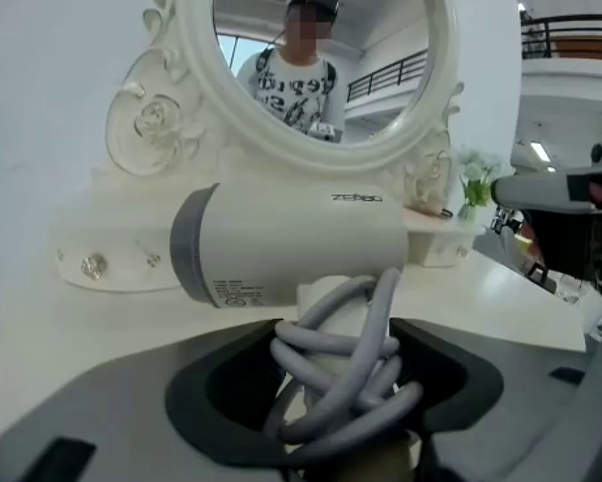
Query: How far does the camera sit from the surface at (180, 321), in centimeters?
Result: 18 cm
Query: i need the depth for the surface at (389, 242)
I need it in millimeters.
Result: 89 mm
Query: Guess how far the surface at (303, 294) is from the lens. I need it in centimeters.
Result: 9 cm
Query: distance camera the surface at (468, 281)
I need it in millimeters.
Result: 291 mm
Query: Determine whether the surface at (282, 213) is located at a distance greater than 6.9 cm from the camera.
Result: yes
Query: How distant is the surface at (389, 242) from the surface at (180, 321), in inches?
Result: 8 in
